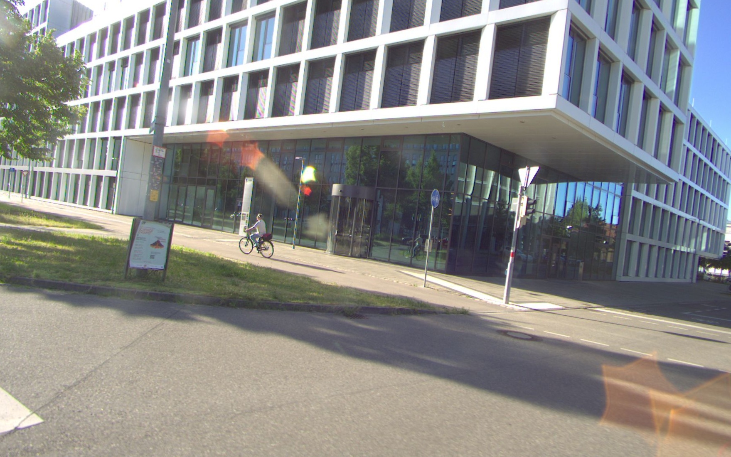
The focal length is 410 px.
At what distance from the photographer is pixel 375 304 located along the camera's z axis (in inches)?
344

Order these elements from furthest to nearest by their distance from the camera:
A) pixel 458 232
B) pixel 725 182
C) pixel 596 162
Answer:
pixel 725 182 > pixel 596 162 > pixel 458 232

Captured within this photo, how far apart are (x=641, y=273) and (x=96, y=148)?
5095 centimetres

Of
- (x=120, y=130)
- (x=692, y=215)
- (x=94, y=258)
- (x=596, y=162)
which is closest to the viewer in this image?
(x=94, y=258)

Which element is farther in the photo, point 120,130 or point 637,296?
point 120,130

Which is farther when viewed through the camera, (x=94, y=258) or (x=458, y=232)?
(x=458, y=232)

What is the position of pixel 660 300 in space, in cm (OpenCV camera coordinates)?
(1611, 378, 2237)

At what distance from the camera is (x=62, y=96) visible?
18.0m

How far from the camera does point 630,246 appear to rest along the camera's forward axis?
34.8 m

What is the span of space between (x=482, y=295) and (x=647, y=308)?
9.18m

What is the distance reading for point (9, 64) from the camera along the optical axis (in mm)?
15604

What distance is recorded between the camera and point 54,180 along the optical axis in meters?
45.0

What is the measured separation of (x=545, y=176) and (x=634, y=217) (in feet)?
42.1

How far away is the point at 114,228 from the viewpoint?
74.2ft

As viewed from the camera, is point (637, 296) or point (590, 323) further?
point (637, 296)

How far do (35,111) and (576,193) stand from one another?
29853 mm

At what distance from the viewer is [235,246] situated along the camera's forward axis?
20.3 meters

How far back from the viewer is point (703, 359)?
25.5ft

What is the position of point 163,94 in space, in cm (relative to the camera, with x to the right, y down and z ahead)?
(-382, -245, 780)

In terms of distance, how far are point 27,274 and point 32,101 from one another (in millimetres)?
15244

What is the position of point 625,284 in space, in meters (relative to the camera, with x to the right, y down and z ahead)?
(19.43, 4.04, 30.61)

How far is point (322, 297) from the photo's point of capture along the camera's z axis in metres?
8.59

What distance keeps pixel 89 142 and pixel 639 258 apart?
2076 inches
